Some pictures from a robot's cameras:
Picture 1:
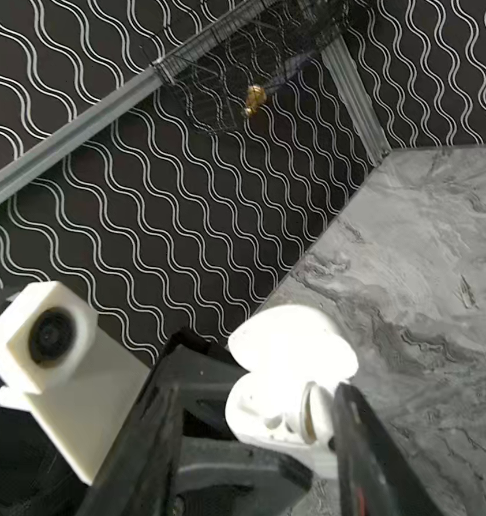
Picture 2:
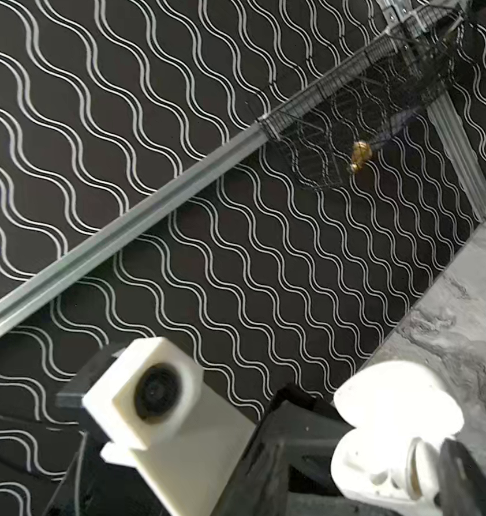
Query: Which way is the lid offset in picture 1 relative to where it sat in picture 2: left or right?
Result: left
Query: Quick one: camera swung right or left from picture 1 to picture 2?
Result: left
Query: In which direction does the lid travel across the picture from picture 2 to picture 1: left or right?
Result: left
